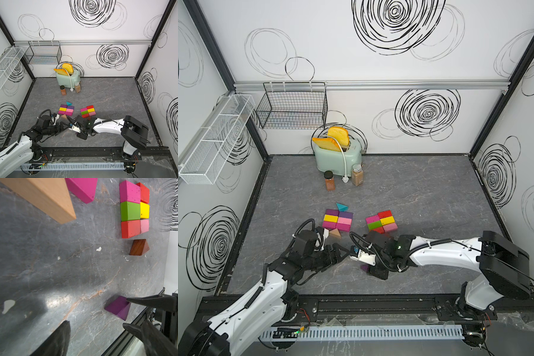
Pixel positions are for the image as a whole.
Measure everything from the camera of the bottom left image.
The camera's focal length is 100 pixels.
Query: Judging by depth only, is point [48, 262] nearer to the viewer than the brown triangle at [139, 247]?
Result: Yes
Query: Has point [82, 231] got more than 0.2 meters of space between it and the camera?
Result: No
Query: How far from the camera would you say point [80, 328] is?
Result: The camera sees point [80, 328] at a depth of 14.7 centimeters.
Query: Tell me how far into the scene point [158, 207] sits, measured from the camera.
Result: Point [158, 207] lies at roughly 34.1 centimeters from the camera.
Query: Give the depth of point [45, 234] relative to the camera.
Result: In this image, the depth of point [45, 234] is roughly 10.5 centimeters.
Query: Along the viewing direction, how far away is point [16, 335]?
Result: Relative to the camera, point [16, 335] sits at a depth of 9.9 centimeters.
